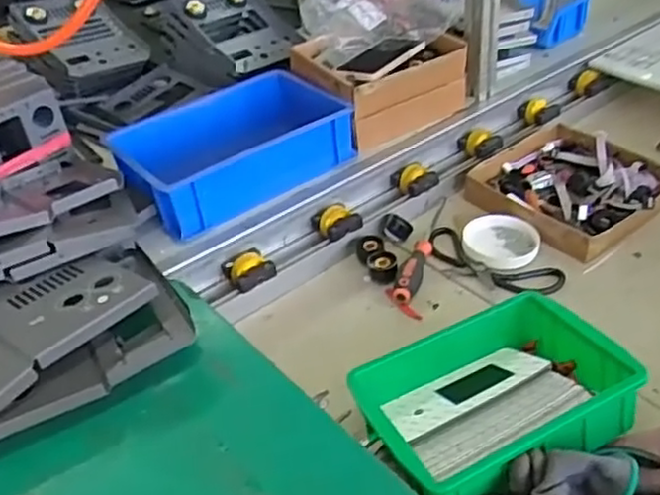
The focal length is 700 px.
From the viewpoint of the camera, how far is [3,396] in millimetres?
638

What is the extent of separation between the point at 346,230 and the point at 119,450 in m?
0.43

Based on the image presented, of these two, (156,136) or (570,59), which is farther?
(570,59)

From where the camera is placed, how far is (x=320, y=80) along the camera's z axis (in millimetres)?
1006

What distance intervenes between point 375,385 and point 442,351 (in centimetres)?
8.8

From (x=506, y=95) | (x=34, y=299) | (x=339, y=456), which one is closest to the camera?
(x=339, y=456)

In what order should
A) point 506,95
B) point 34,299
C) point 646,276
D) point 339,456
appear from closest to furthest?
1. point 339,456
2. point 34,299
3. point 646,276
4. point 506,95

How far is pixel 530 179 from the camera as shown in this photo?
1000 millimetres

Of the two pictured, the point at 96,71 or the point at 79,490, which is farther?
the point at 96,71

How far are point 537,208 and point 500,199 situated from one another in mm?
59

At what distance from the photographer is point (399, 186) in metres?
1.00

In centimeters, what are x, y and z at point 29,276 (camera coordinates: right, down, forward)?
(-32.2, 3.1, 76.8)

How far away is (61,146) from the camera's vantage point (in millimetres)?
975

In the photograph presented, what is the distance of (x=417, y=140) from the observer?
1046 mm

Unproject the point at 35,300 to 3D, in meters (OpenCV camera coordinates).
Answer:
(-0.303, 0.054, 0.736)

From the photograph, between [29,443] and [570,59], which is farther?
[570,59]

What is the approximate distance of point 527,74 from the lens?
1172mm

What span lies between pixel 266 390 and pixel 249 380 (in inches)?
0.88

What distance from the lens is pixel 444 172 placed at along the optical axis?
103.5 centimetres

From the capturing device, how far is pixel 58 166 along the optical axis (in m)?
0.96

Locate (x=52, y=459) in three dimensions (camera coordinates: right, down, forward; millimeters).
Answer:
(-247, 189, 637)

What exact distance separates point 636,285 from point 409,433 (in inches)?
14.77

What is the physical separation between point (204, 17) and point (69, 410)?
74.5cm
